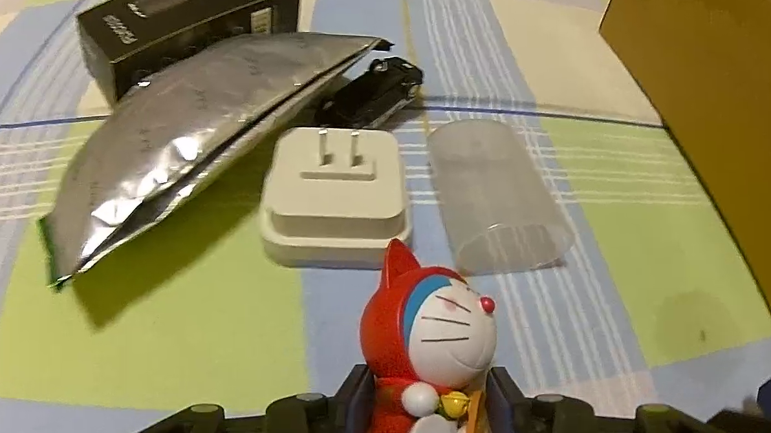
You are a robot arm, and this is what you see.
### If you number the objects in this photo along a horizontal line so that the silver foil pouch at pixel (195, 117) gets a smaller number than the white plug adapter at pixel (336, 201), do you start counting from the left or right?
Left

### Suppose a pointer is wrongly resting on the silver foil pouch at pixel (195, 117) instead of the white plug adapter at pixel (336, 201). To fix it, should it slide right or left in the picture?
Right

### To drag a selection box from the center of the white plug adapter at pixel (336, 201) to the center of the silver foil pouch at pixel (195, 117) in top-origin pixel coordinates, would the y displacement be positive or negative?
Negative

